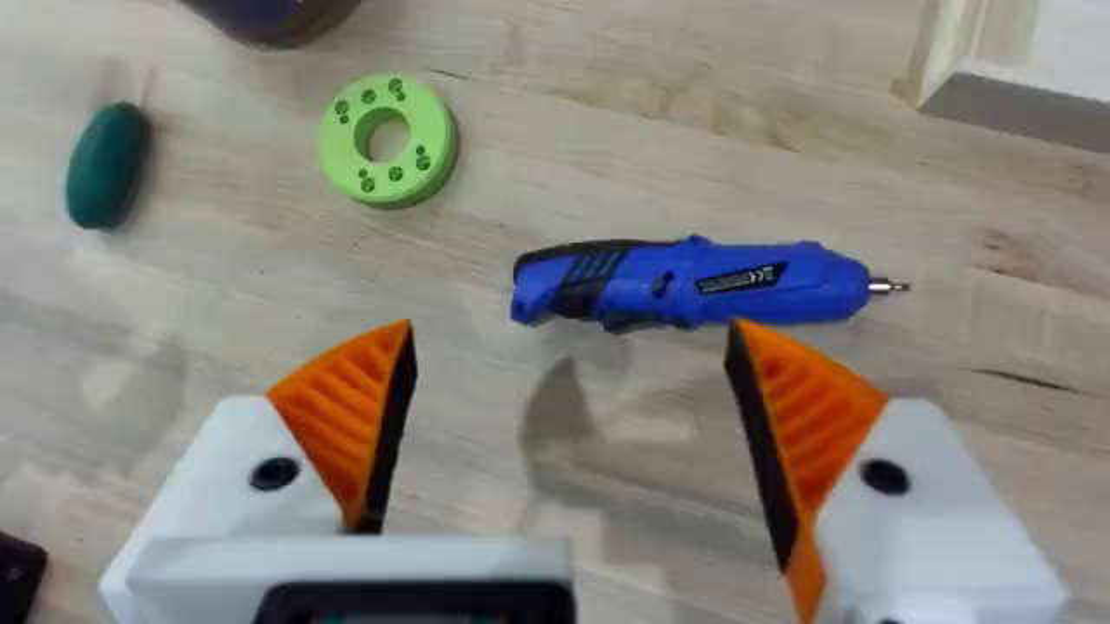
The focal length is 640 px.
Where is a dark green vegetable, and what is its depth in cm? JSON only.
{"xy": [113, 146], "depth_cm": 42.3}
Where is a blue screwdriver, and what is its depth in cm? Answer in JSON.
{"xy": [630, 285], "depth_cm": 36.0}
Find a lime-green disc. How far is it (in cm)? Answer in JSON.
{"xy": [384, 97], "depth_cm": 41.3}
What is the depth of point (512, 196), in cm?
41.6
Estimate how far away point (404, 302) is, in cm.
41.4
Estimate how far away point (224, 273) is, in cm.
43.0
